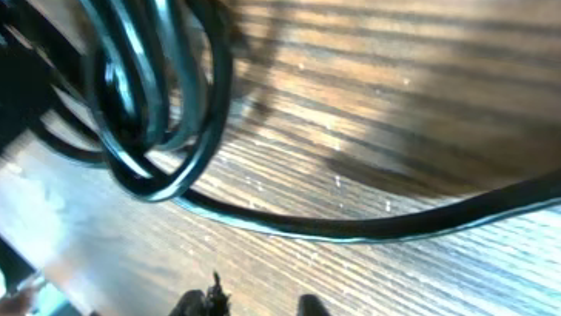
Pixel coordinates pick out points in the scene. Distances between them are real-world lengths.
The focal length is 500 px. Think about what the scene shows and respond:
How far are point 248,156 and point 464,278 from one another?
60 mm

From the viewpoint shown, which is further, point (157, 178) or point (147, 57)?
point (157, 178)

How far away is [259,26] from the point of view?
4.01 inches

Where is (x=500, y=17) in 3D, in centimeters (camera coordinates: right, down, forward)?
(3.0, -2.0, 6.9)

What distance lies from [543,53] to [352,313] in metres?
0.096

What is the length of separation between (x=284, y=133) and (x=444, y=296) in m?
0.050

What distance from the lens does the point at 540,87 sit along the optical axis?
71 mm

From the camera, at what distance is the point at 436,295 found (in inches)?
4.46

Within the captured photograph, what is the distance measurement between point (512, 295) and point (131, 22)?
91mm

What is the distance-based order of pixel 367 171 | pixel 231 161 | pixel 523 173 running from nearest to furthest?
pixel 523 173 → pixel 367 171 → pixel 231 161

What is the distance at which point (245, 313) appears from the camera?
0.199 m

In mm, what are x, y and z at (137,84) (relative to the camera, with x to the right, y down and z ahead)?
(-32, -16, 109)

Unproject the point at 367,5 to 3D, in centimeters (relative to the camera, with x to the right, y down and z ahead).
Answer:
(1.4, -2.5, 8.2)

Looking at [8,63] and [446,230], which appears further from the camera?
[8,63]

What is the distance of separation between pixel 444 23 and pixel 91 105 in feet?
0.282

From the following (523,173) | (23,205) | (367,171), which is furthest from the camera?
(23,205)

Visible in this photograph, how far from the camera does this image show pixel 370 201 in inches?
4.34

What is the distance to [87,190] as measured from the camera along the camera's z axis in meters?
0.253

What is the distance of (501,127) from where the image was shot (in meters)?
0.079

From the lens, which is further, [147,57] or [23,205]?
[23,205]

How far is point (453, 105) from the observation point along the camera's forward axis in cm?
8.2

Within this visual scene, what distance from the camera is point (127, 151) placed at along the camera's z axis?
122mm
